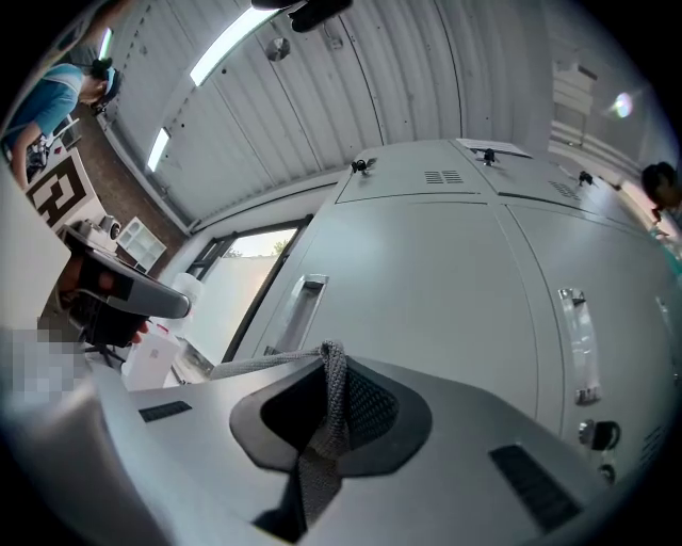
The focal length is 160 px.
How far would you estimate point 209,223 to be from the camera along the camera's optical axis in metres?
2.73

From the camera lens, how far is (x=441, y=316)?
0.394ft

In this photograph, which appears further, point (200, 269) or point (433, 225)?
point (200, 269)

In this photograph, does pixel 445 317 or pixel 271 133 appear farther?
pixel 271 133

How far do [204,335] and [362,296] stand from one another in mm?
1875

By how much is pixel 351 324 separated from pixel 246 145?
2469 mm

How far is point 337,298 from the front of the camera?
0.17 meters

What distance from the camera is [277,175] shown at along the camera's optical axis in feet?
5.95

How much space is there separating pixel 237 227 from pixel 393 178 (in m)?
2.98

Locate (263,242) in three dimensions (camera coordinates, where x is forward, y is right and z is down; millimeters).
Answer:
(2064, -1052, -462)

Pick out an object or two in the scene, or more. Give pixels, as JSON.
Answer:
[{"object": "cloth", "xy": [323, 427]}]

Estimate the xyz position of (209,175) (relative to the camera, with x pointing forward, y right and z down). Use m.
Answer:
(1.942, -2.143, -1.653)

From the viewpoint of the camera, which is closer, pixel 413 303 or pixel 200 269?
pixel 413 303

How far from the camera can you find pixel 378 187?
292mm

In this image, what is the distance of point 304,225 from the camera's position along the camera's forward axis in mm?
1759

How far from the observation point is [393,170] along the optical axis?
1.077 feet

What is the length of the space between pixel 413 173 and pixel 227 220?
3069mm

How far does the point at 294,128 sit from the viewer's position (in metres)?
1.30
